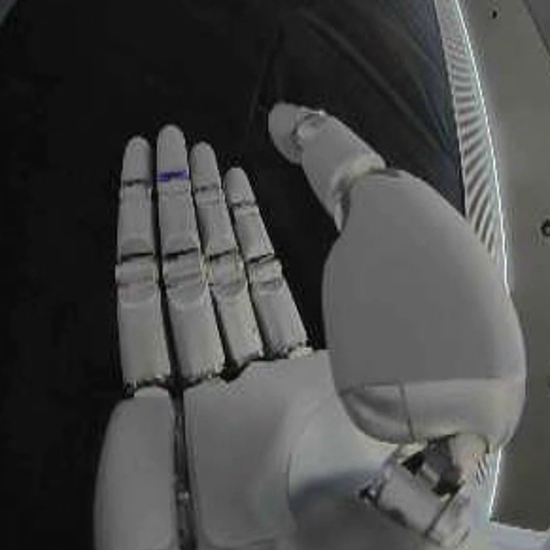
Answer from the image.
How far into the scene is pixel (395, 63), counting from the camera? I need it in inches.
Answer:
38.4 in
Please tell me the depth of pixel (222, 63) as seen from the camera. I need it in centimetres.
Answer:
55.8 cm
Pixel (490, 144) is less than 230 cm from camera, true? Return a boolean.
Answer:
true
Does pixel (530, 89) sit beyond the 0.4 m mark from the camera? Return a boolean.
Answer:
true
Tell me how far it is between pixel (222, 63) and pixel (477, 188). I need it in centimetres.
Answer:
157.8 cm
